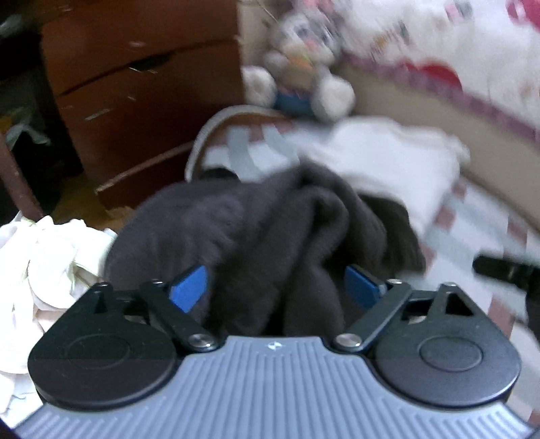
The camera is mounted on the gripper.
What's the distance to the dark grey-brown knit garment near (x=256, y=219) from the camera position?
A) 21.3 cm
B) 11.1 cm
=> A
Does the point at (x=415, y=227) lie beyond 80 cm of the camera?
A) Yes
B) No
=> B
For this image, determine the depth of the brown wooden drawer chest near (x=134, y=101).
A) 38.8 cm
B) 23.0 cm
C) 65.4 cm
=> A
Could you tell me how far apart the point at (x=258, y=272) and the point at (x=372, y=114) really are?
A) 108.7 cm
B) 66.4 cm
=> B
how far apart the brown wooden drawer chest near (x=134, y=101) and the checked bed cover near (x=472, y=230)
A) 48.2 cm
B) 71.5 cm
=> B
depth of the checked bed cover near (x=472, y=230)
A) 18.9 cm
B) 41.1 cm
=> B
